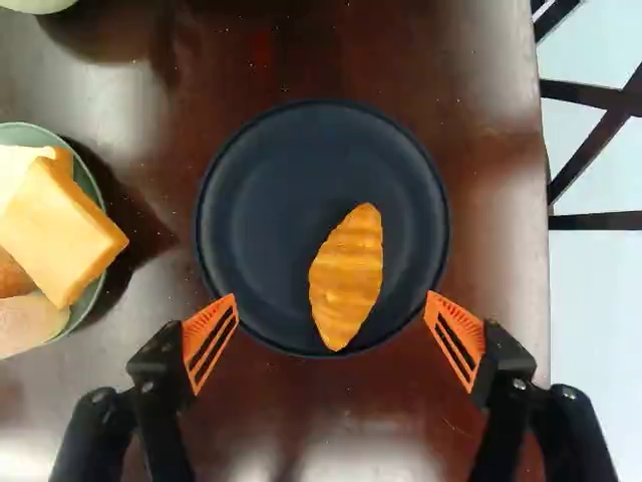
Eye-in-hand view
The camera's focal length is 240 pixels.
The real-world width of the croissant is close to 2.7 inches.
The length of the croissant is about 4.9 inches.
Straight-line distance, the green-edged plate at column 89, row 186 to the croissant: 11.7 inches.
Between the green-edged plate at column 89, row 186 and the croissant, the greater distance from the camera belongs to the green-edged plate.
